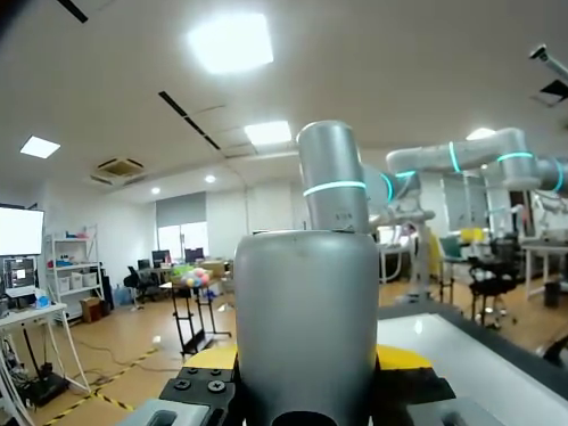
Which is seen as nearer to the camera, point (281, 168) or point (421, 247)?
point (421, 247)

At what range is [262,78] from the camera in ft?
7.011

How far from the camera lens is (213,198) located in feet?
17.076

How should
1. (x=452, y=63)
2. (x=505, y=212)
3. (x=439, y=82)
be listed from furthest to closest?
(x=505, y=212) → (x=439, y=82) → (x=452, y=63)

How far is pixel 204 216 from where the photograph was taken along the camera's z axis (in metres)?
5.166

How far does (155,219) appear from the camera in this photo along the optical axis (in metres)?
5.587

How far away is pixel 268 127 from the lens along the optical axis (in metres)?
3.192

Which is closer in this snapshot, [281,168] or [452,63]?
[452,63]

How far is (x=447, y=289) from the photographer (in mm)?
2671

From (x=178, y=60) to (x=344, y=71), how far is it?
1557mm

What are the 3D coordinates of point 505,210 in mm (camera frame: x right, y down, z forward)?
(4582, -246, 3462)

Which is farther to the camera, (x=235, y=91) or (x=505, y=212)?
(x=505, y=212)

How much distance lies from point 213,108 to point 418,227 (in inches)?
99.61

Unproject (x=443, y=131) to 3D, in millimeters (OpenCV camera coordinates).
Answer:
(2550, -1446, 3195)

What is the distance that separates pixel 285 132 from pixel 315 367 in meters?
3.566

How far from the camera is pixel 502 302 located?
172.7 cm

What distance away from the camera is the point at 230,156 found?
163.90 inches

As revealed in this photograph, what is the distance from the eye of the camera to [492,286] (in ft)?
5.249

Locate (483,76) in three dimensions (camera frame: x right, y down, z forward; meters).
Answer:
(2.084, -1.631, 1.654)

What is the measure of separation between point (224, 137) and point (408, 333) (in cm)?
341.0

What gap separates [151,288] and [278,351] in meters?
5.666

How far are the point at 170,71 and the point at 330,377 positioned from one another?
240.1 cm

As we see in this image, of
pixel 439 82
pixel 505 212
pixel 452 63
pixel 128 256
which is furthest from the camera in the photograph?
pixel 128 256
